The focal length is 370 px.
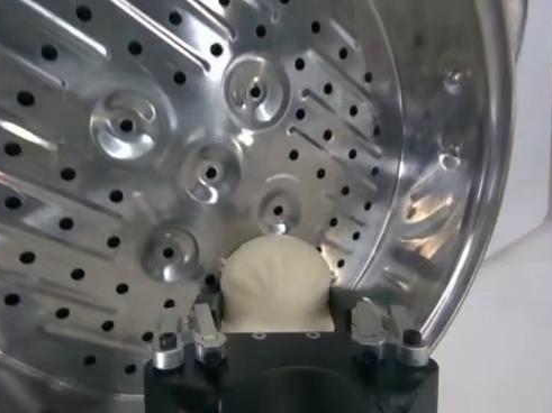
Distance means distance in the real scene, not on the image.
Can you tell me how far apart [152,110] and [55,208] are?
0.218 ft

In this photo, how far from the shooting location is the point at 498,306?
1.722ft

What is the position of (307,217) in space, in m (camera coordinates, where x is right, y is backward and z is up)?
(0.020, -0.243, -0.007)

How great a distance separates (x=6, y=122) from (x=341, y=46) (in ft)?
0.588

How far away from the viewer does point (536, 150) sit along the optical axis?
0.592 m

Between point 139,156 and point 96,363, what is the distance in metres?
0.118

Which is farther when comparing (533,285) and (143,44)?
(533,285)

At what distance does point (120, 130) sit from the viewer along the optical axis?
0.586 ft

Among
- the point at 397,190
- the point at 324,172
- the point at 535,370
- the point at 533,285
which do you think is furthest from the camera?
the point at 533,285

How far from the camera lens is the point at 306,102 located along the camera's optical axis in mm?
223

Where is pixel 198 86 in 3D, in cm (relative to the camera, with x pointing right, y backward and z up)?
(-4.0, -19.1, 6.1)

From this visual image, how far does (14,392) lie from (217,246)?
0.123m

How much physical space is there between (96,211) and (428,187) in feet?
0.669

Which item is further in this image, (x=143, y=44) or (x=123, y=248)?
(x=123, y=248)

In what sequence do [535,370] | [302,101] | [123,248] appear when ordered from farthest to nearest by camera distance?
1. [535,370]
2. [302,101]
3. [123,248]

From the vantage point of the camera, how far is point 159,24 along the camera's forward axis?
175 millimetres

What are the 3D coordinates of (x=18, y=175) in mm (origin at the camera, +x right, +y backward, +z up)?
(-117, -163, 14)

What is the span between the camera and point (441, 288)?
0.236 meters

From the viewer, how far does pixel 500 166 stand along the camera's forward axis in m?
0.218

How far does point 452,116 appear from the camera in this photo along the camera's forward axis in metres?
0.227

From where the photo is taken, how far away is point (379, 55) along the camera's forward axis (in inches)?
9.33

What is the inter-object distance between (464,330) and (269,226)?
1.309 ft

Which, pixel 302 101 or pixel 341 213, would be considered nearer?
pixel 302 101
